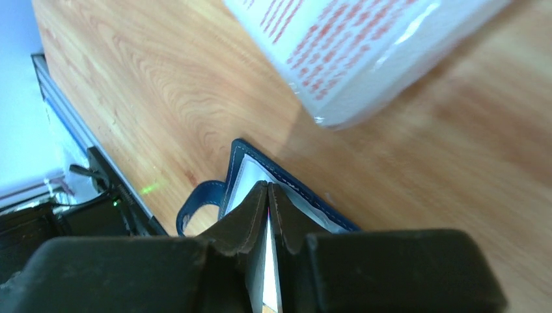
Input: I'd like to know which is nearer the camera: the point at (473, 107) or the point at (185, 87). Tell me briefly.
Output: The point at (473, 107) is closer to the camera.
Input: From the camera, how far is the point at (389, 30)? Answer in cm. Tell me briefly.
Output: 6.3 centimetres, roughly.
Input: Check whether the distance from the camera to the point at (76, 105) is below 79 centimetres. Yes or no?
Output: yes
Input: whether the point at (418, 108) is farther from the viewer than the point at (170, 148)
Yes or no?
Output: no
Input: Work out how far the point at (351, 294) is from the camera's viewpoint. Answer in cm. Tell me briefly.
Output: 2.9 centimetres from the camera.
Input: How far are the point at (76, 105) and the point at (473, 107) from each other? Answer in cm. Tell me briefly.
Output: The distance is about 44.0 centimetres.
